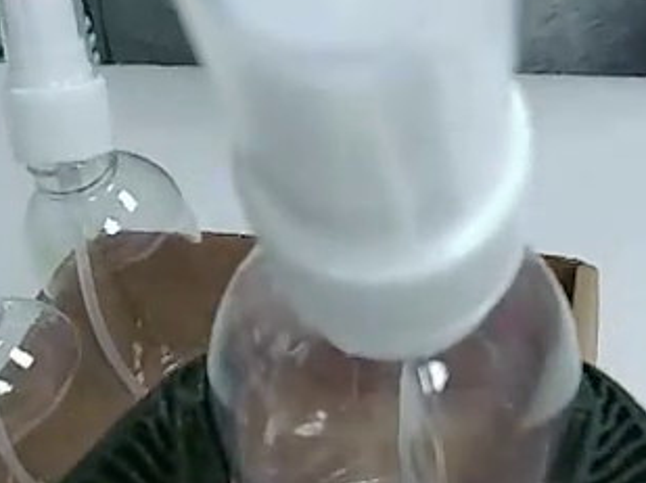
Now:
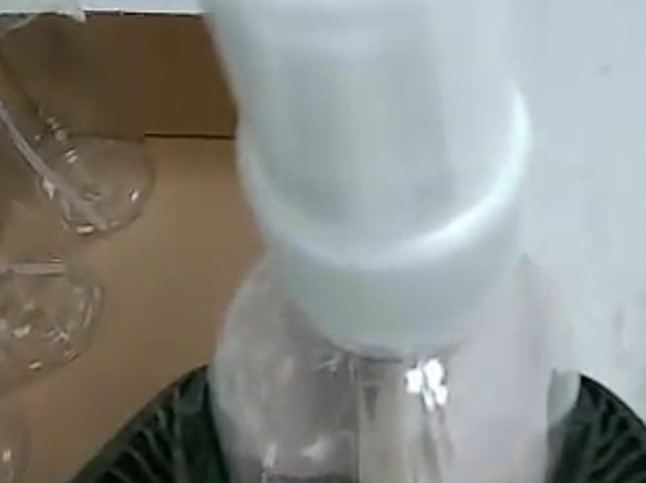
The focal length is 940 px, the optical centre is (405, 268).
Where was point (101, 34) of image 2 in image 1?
[218, 253]
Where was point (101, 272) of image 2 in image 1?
out of view
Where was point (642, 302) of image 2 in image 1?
out of view
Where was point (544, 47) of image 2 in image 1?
out of view
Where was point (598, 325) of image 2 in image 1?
out of view
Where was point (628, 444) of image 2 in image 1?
on the gripper
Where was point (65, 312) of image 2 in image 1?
out of view
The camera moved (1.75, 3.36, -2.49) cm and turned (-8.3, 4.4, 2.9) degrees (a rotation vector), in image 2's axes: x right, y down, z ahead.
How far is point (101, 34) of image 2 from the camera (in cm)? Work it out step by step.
Match in image 1: (218, 253)
Lens distortion: small
Corrected for the turn = (218, 253) rotated by (8.3, -4.4, -2.9) degrees = (135, 126)
Shift in y = 126 - 34 = 92 px
Pixels from centre = 126 - 268 = -142 px
Depth = (focal length × move down - pixels from centre × move ahead) / shift = (940 × 3.36 - (-142) × (-2.49)) / 92 = (3158.4 - 353.58) / 92 = 2804.82 / 92 = 30.5 cm
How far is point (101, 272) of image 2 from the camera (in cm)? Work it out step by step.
Match in image 1: out of view, so can't triangulate
Depth ≈ 30.5 cm
